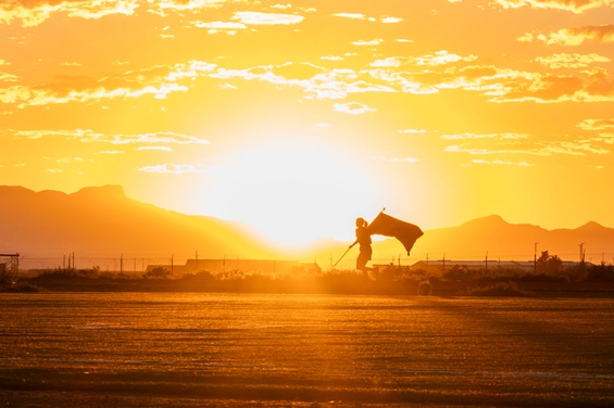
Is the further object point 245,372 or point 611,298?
point 611,298

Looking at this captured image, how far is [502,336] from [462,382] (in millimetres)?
10008

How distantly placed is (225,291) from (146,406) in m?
49.9

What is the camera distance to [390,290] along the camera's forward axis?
208ft

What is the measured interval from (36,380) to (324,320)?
57.9 ft

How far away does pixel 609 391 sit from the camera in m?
16.9

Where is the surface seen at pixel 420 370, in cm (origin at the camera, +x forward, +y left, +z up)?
(1987, -172, -254)

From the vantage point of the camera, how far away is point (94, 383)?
58.7ft

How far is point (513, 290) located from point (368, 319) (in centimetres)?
2560

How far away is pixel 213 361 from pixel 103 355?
2.28 meters

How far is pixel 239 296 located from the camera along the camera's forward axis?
57.0 meters

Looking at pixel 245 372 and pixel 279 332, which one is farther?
pixel 279 332

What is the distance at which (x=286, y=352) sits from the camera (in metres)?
23.6

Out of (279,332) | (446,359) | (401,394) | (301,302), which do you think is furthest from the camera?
(301,302)

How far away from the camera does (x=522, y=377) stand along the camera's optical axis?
18735mm

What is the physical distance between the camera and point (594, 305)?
153ft

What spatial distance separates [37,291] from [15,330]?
31.3m

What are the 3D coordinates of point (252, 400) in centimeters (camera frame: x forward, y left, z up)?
(1622, 67, -244)

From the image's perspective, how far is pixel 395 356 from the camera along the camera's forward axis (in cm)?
2263

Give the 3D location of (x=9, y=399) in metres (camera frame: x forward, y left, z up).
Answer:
(16.27, 3.67, -2.42)

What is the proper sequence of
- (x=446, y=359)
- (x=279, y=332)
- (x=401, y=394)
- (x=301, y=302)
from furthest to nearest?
1. (x=301, y=302)
2. (x=279, y=332)
3. (x=446, y=359)
4. (x=401, y=394)

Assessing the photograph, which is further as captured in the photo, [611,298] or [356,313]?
[611,298]

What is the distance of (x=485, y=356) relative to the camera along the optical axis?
2255 centimetres
